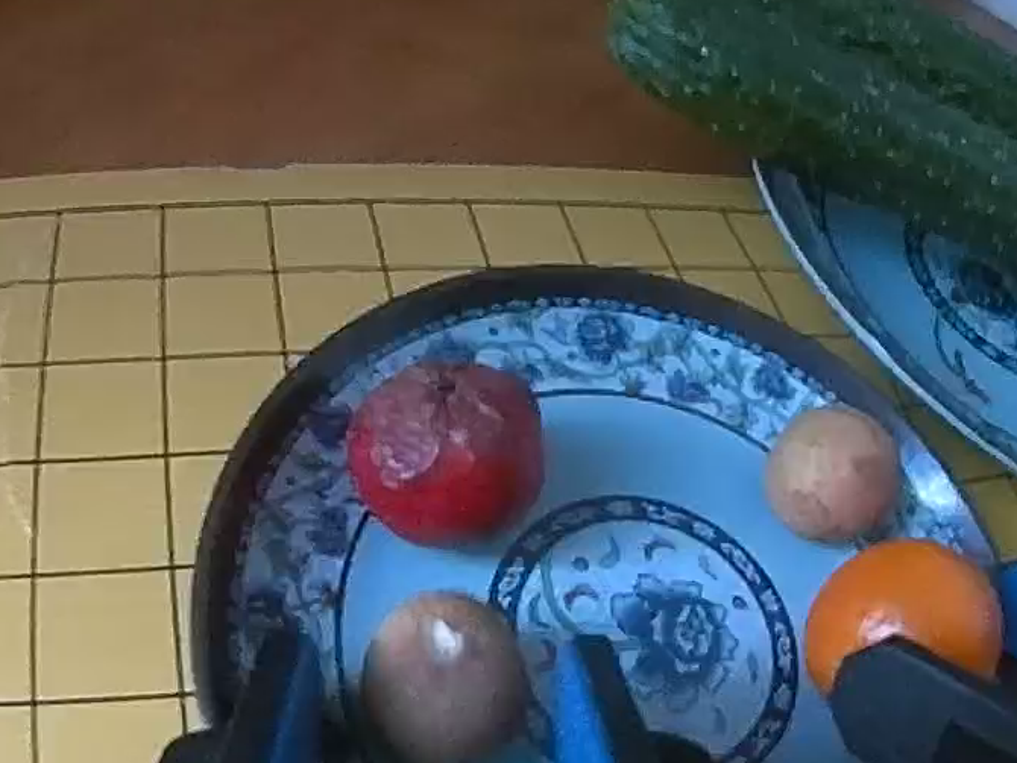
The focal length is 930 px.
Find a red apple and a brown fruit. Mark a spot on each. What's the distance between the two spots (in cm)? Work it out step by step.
Red apple: at (447, 442), depth ≈ 13.5 cm
Brown fruit: at (447, 687), depth ≈ 12.0 cm
Offset across the image ≈ 3.2 cm
Depth offset = 13.5 - 12.0 = 1.5 cm
Straight-line distance = √(offset across the image² + depth offset²) = √(3.2² + 1.5²) = 3.5 cm
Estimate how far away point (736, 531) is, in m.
0.166
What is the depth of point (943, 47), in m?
0.219
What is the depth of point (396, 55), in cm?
25.9
